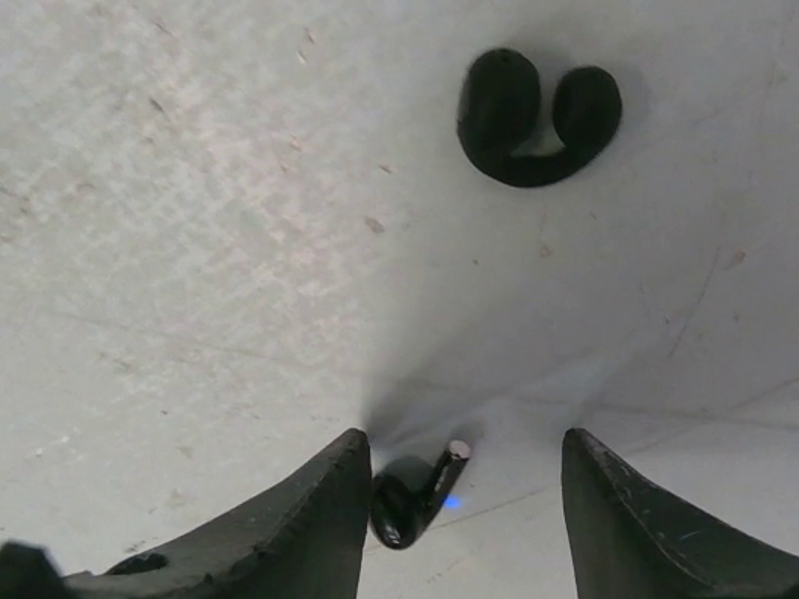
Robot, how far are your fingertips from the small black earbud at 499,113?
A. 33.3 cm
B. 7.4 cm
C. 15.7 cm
B. 7.4 cm
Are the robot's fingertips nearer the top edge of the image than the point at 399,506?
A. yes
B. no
A. yes
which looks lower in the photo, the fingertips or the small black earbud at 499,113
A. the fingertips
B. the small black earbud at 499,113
A. the fingertips
